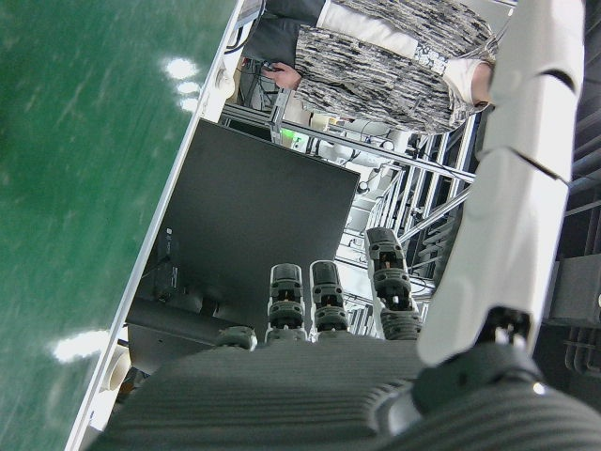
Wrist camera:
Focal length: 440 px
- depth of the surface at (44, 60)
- Roughly 13.6 centimeters
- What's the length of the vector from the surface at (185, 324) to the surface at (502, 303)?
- Roughly 58.7 centimeters
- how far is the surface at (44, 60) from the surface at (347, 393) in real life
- Roughly 13.4 centimeters
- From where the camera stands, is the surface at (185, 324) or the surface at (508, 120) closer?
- The surface at (508, 120)
